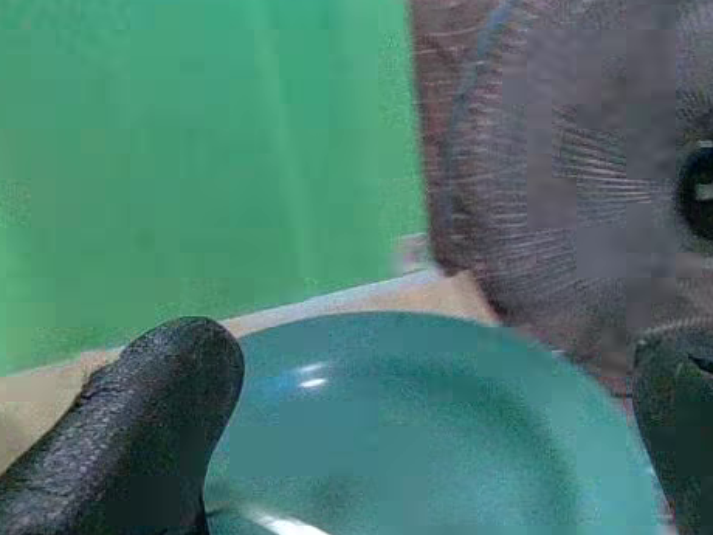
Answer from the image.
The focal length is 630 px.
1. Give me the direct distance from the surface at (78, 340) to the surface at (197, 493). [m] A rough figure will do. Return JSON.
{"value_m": 0.34}
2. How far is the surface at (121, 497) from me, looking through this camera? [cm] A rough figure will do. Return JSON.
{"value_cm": 6}
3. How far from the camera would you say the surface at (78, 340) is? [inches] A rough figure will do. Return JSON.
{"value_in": 15}
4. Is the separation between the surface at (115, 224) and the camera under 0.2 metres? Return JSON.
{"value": false}
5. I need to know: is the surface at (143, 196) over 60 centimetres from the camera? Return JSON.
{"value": false}
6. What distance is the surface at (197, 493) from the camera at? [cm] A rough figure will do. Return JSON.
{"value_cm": 8}
